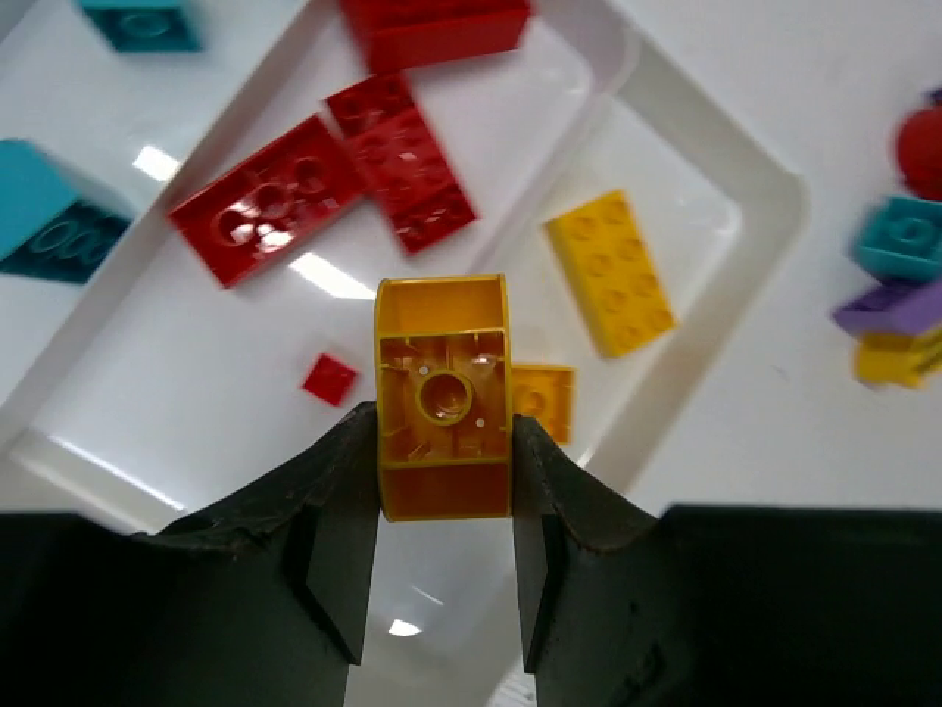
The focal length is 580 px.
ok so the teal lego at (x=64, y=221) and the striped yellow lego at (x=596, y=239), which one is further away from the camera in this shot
The striped yellow lego
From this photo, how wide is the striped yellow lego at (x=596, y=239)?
3 centimeters
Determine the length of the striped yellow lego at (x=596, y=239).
6 centimeters
